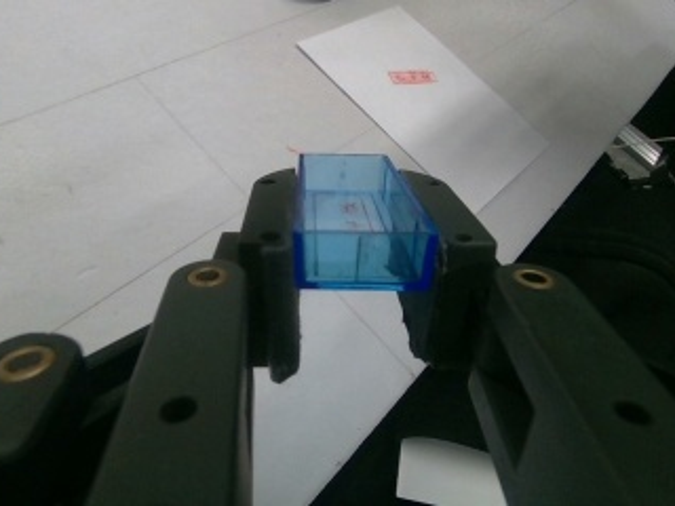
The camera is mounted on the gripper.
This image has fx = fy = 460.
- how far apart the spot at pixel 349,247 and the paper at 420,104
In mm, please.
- The distance is about 224 mm.
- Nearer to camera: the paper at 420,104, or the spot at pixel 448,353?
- Closer: the spot at pixel 448,353
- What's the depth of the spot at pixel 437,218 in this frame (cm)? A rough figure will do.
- Looks like 10 cm.
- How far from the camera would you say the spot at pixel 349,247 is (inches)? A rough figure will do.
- That's 4 in.
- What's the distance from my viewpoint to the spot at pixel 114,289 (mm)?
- Its depth is about 172 mm.
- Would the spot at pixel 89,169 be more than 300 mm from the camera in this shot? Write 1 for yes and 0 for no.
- 0
